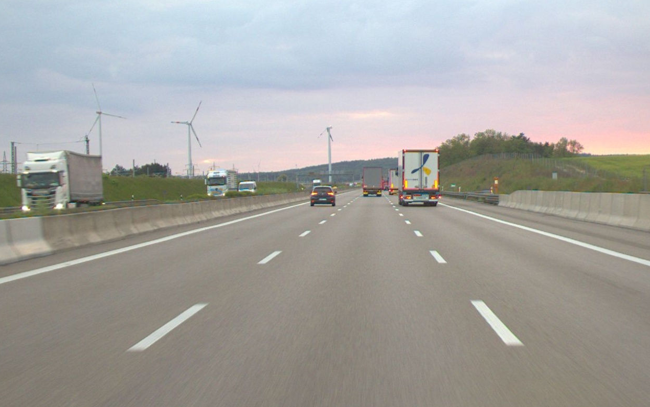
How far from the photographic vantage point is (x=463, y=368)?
49.5 ft

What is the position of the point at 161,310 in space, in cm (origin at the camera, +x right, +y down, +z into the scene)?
(-200, 131, 2216)

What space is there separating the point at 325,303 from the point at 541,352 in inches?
284

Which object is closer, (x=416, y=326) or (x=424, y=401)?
(x=424, y=401)

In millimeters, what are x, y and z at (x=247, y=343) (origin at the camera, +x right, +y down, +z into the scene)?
(-750, 1355, 17471)

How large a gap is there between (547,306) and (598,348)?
5.61 metres

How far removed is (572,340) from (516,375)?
319 cm

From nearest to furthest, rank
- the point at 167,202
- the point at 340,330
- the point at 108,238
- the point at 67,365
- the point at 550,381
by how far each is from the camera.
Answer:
the point at 550,381, the point at 67,365, the point at 340,330, the point at 108,238, the point at 167,202

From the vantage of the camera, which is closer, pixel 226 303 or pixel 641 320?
pixel 641 320

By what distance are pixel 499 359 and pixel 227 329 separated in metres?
4.19

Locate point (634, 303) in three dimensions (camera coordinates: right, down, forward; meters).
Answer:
(4.02, 1.28, 23.17)

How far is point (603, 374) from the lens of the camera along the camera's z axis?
1450cm

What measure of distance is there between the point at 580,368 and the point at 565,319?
204 inches

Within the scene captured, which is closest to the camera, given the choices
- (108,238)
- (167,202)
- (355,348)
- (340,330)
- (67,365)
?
(67,365)

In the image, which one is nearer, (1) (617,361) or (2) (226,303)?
(1) (617,361)

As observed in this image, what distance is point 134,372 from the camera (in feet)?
48.8

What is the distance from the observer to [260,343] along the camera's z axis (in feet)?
57.4

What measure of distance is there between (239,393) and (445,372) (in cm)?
210

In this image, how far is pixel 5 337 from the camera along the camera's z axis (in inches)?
729

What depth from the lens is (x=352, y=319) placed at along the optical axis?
2025 cm

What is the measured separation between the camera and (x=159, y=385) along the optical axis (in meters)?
13.8

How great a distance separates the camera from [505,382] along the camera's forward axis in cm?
1402

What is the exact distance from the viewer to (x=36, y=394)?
1338 centimetres
